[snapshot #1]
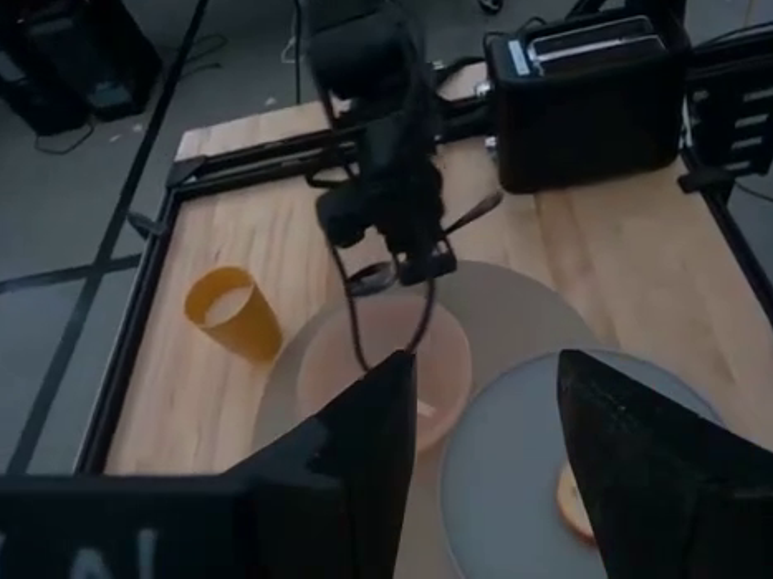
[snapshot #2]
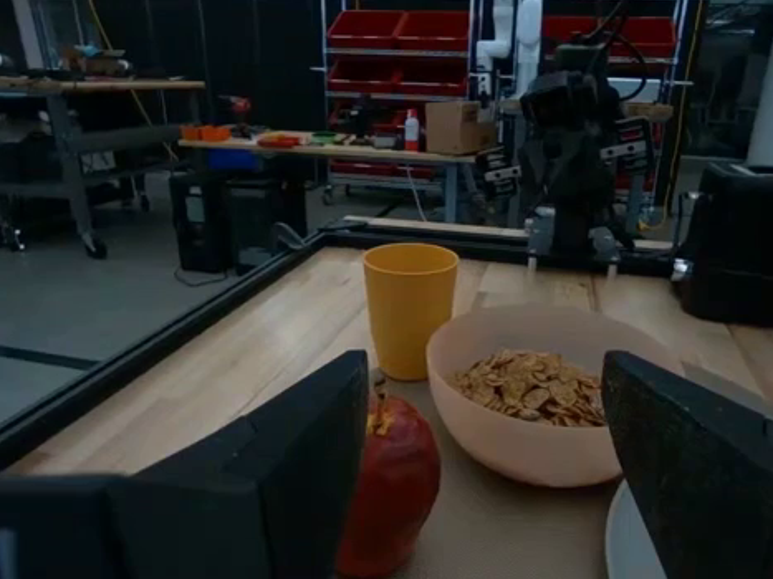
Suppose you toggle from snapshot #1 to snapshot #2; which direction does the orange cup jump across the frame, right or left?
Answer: right
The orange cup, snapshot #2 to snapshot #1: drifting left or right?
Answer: left
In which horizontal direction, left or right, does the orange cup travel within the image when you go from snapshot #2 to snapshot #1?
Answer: left
